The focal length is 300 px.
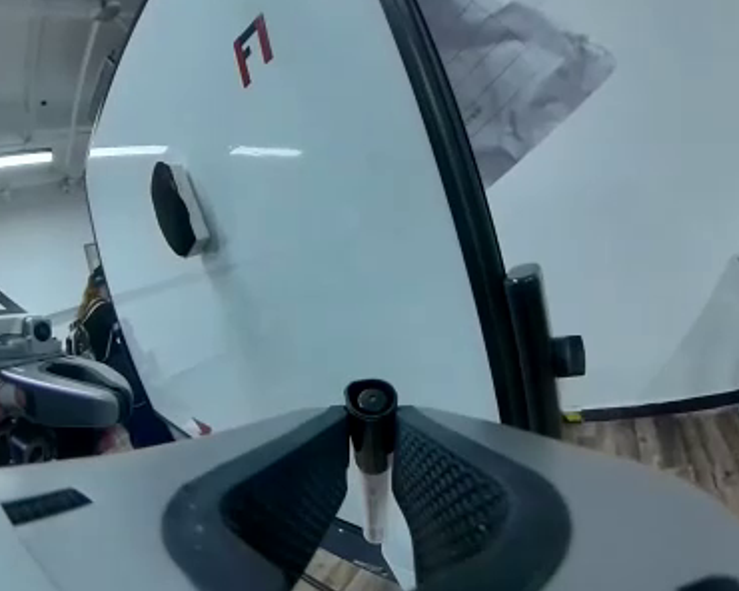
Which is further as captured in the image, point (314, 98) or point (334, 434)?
point (314, 98)

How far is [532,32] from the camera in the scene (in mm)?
134

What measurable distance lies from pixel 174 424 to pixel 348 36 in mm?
1005

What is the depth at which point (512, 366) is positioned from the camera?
177 mm

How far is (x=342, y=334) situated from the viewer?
0.258 meters

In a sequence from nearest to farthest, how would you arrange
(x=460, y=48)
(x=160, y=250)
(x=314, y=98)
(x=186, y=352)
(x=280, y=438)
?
1. (x=280, y=438)
2. (x=460, y=48)
3. (x=314, y=98)
4. (x=160, y=250)
5. (x=186, y=352)

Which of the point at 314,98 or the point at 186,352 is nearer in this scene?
the point at 314,98

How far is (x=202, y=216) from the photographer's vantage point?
33.4 centimetres

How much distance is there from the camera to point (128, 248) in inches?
22.73

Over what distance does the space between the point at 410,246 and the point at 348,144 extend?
0.086 meters

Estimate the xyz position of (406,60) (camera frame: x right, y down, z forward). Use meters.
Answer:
(0.024, -0.145, 0.154)

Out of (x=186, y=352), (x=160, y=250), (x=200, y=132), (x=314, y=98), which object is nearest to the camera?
(x=314, y=98)

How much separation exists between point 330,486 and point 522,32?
0.845ft

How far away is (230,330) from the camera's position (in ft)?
1.225

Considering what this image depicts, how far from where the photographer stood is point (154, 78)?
0.333m

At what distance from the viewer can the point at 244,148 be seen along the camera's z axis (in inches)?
10.21

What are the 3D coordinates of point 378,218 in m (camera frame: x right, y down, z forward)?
(0.006, -0.053, 0.204)

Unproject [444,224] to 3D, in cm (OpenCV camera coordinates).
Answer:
(4.7, -4.3, 18.0)

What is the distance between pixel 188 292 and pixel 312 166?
12.72 inches

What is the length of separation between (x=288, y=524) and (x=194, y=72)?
428 mm

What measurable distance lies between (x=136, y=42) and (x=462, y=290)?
68.0 centimetres

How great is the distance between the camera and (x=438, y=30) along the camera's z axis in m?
0.158
